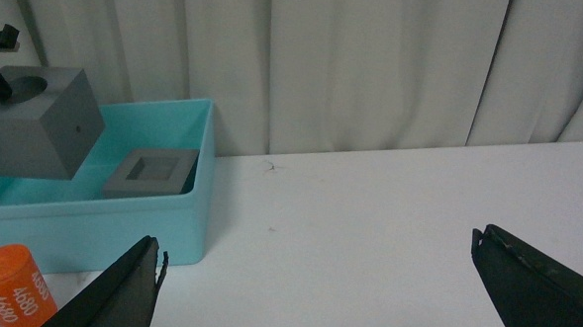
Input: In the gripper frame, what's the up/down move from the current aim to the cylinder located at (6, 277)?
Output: Should be 18.3 centimeters down.
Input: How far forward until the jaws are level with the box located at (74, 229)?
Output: 22.2 centimeters.
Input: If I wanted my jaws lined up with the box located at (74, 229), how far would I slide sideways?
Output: Estimate: 20.3 centimeters left.
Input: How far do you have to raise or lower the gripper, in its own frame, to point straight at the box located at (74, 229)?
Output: Go 19.4 centimeters down.
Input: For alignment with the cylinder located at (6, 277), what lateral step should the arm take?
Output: Just about 22.7 centimeters left.
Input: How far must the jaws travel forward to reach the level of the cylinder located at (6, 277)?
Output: The cylinder located at (6, 277): 15.1 centimeters.
